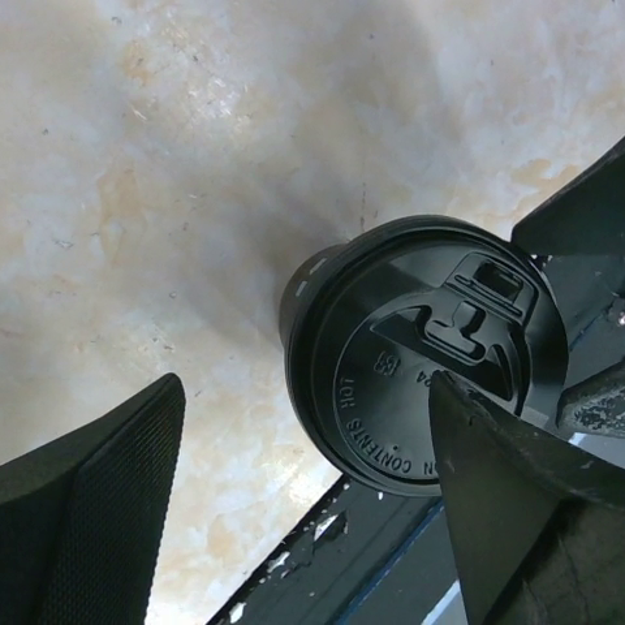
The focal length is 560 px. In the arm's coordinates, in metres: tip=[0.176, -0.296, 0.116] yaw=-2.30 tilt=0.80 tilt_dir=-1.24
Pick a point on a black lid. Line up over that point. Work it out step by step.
Black lid: pixel (421, 300)
Where the gripper would land: (196, 315)
Offset right in the image: about 0.039 m
Offset up in the image: about 0.019 m
Image right, in the arm's axes = (cos(yaw), sin(yaw)) = (cos(-2.30), sin(-2.30)) = (-0.666, -0.746)
Image up, in the arm's axes = (-sin(yaw), cos(yaw)) = (0.746, -0.666)
Move = offset right * image right + offset up * image up = 0.039 * (-0.666, -0.746) + 0.019 * (0.746, -0.666) = (-0.012, -0.042) m
Target = tip + move = (0.176, -0.296) + (-0.012, -0.042) = (0.164, -0.338) m
Distance to move = sqrt((-0.012)^2 + (-0.042)^2) = 0.044 m
Lined up already (within 0.02 m)? 0.044 >= 0.02, so no
